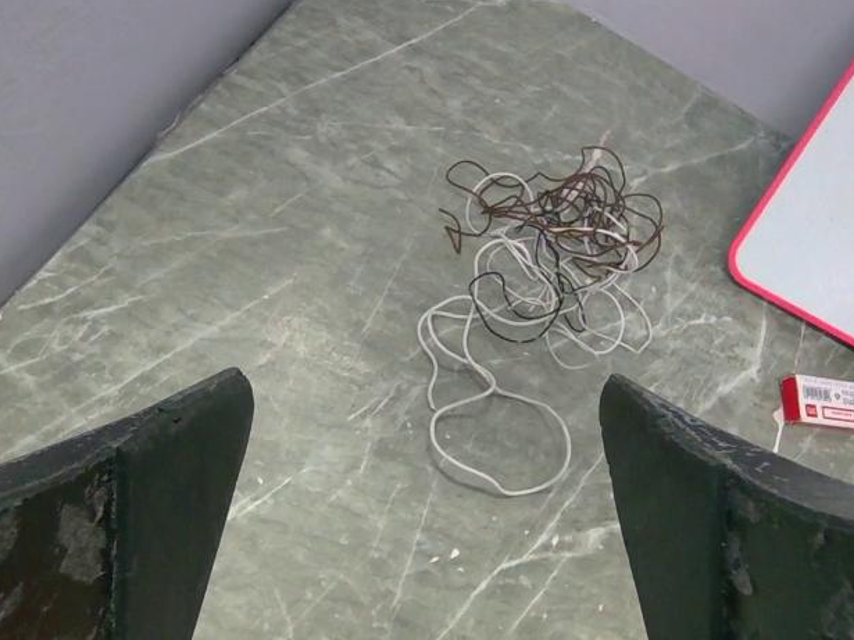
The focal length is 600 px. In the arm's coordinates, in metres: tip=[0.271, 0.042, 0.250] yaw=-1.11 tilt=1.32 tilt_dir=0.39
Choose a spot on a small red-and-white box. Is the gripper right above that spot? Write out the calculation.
Small red-and-white box: at (828, 403)
Spot straight below the gripper: (335, 496)
Gap right in the image ≈ 0.366 m
Gap up in the image ≈ 0.079 m
Image right, in the arm's axes = (cos(yaw), sin(yaw)) = (cos(-1.11), sin(-1.11)) = (0.445, -0.896)
Image up, in the arm's axes = (-sin(yaw), cos(yaw)) = (0.896, 0.445)
Move = gap right × image right + gap up × image up = 0.366 × (0.445, -0.896) + 0.079 × (0.896, 0.445) = (0.234, -0.293) m
Target = tip + move = (0.271, 0.042) + (0.234, -0.293) = (0.505, -0.251) m
Length of the move = √(0.234² + (-0.293)²) = 0.375 m
Lined up (within 0.02 m)? 0.375 ≥ 0.02, so no
